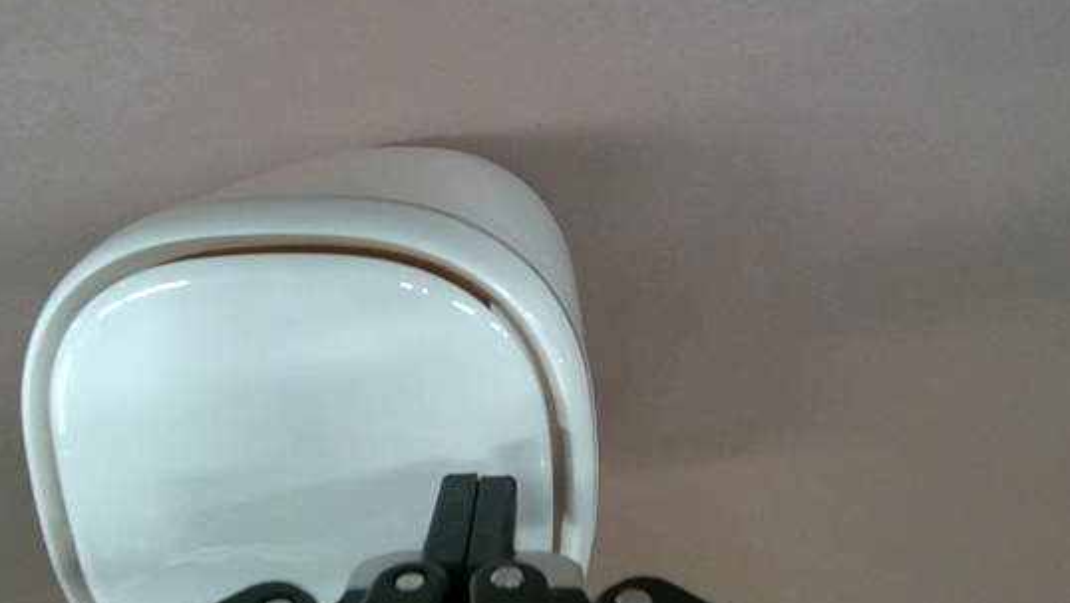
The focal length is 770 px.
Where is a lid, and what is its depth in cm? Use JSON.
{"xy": [261, 412], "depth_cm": 16.2}
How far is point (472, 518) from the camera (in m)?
0.131
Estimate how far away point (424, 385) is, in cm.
15.8
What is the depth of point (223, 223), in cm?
15.9
